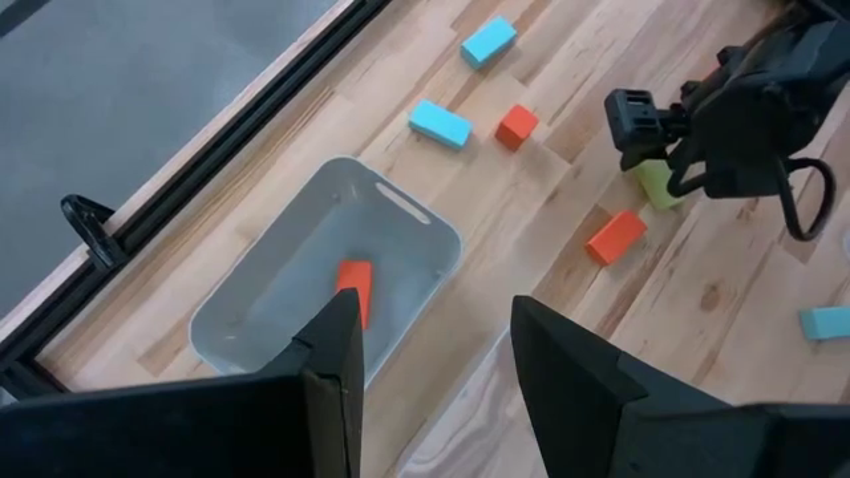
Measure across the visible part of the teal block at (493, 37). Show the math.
Real size ≈ 6.4 cm
Endpoints: (466, 59), (510, 24)
Apparent size = √((510 − 466)² + (59 − 24)²) = 56 px
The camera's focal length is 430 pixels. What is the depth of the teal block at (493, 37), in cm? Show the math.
Distance = focal length × real size ÷ apparent size = 430 × 6.4 ÷ 56 = 49.1 cm
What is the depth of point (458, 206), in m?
0.442
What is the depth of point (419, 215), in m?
0.384
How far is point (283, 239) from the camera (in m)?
0.382
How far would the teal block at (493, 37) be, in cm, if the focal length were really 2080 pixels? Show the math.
Distance = focal length × real size ÷ apparent size = 2080 × 6.4 ÷ 56 = 237.7 cm
